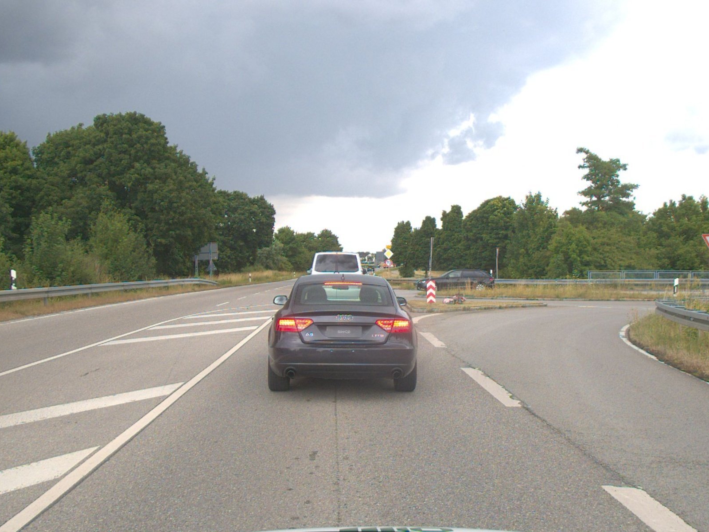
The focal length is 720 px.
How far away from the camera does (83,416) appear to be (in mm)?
7259

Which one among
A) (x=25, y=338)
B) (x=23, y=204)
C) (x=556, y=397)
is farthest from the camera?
(x=23, y=204)

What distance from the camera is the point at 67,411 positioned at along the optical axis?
294 inches

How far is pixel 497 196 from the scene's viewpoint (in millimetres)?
79268

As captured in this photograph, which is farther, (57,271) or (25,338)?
(57,271)

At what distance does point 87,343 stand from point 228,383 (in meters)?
5.70

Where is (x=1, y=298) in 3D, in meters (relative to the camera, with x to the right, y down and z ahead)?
(-10.05, 0.89, 20.43)

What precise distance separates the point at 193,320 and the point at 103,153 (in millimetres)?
34915

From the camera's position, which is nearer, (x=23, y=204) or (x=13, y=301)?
(x=13, y=301)

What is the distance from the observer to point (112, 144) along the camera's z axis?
5073 centimetres

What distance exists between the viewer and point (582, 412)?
25.0 feet

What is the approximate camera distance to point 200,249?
53538mm

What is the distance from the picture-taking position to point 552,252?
55.3m

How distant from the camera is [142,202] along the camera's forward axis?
49.5 meters

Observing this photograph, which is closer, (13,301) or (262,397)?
(262,397)

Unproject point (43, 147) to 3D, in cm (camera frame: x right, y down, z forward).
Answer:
(-2449, -890, 5642)

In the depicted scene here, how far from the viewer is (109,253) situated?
36870 millimetres

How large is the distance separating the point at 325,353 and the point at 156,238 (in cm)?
4341

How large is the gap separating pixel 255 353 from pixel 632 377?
6166 millimetres

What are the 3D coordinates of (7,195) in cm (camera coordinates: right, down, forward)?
(-2163, -419, 4472)

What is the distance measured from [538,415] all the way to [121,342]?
9404mm

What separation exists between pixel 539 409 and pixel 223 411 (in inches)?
132

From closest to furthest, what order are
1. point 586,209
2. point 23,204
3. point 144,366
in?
point 144,366, point 23,204, point 586,209
